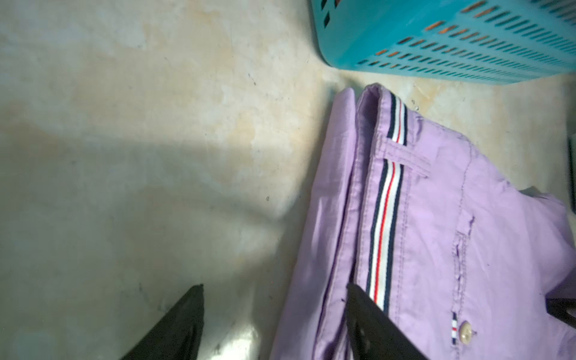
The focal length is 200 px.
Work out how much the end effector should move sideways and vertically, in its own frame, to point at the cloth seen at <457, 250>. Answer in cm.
13.8 centimetres right, 3.0 centimetres down.
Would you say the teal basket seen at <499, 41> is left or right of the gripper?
Right.
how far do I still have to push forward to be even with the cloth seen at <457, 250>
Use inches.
2.2 inches.
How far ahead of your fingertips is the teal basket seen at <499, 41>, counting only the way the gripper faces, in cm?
8.6 centimetres.
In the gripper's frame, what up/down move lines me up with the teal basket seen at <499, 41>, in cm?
10.3 centimetres up.
